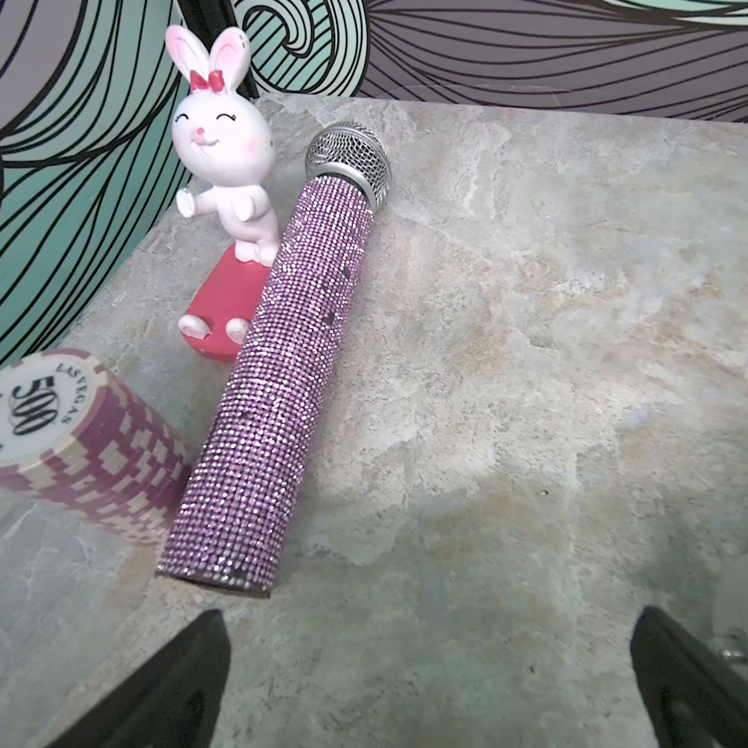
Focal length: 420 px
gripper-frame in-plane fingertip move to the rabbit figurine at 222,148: 0.093 m to the left, then 0.091 m up
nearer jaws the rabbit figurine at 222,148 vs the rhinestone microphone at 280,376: rhinestone microphone
